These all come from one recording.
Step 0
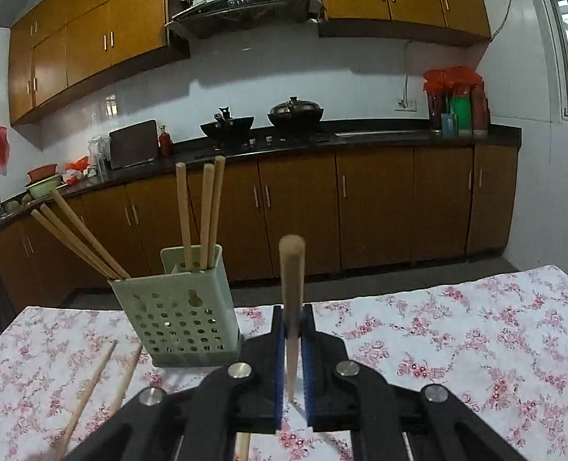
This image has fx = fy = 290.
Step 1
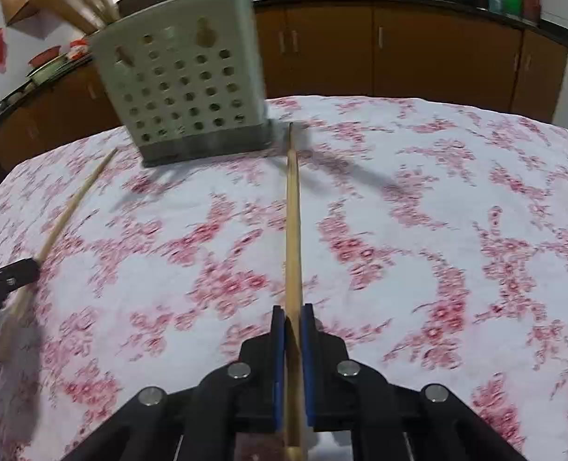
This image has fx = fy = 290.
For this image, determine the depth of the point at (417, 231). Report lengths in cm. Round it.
About 16 cm from the camera.

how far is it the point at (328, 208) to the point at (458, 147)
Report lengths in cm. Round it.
Somewhere around 15 cm.

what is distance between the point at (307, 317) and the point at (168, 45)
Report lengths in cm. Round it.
My estimate is 21 cm.

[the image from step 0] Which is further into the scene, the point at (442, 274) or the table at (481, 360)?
The point at (442, 274) is farther.

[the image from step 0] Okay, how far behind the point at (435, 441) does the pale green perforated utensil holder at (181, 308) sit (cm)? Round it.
Depth difference is 25 cm.

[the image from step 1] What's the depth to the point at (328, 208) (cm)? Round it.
Close to 18 cm.

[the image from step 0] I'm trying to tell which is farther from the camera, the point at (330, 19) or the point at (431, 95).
The point at (431, 95).

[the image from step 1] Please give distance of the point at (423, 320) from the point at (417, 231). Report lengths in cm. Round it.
The distance is about 6 cm.

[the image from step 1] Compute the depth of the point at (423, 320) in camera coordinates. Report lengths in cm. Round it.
12 cm from the camera.

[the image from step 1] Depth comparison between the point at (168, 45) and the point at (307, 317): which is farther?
Looks like the point at (168, 45).

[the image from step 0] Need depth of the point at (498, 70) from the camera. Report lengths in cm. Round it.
It's roughly 125 cm from the lens.

